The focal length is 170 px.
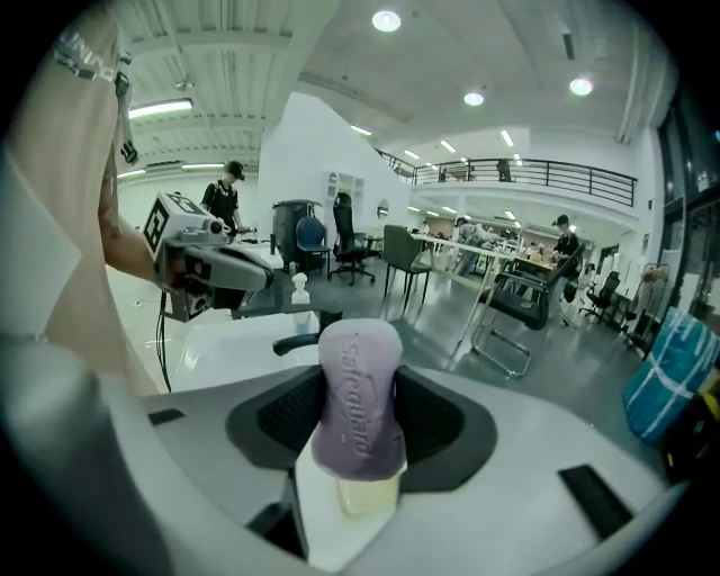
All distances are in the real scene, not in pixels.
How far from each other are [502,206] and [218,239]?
6.887 meters

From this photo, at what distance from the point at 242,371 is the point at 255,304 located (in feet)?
3.452

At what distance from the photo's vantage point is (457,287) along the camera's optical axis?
8.961 ft

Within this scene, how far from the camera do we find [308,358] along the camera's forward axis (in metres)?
0.392

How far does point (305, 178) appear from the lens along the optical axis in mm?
2867

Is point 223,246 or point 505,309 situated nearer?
point 223,246

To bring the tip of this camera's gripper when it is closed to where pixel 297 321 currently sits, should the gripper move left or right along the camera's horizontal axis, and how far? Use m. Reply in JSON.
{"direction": "left", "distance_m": 0.168}

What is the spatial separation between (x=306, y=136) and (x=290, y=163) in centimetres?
70.3

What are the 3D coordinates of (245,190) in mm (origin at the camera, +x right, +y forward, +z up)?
(-3369, 4034, 2741)

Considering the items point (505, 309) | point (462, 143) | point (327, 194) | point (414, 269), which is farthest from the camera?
point (462, 143)

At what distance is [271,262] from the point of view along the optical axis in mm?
1159

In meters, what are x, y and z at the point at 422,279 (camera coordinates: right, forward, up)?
(1.069, 2.842, 0.079)

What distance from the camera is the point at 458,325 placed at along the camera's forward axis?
5.118 ft

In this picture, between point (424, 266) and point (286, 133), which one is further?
point (286, 133)

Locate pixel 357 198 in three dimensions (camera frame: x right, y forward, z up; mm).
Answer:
(-90, 3893, 2100)

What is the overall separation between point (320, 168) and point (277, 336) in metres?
3.658

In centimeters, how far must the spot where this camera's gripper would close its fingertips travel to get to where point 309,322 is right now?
40.4

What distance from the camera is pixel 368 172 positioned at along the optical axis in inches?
150.76

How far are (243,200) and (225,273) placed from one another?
5.636 metres

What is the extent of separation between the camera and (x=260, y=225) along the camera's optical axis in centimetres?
242.9

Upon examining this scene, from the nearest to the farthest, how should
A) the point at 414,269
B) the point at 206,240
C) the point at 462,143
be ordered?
the point at 206,240, the point at 414,269, the point at 462,143

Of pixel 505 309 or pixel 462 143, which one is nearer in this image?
pixel 505 309

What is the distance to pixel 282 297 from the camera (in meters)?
1.218

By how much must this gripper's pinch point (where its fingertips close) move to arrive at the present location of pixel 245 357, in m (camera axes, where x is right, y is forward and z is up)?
(-0.282, 0.252, -0.131)

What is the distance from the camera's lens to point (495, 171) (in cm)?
412.8

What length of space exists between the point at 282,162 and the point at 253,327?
10.187ft

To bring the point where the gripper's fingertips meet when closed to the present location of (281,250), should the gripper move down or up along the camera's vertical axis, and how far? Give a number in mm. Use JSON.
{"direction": "up", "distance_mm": 564}
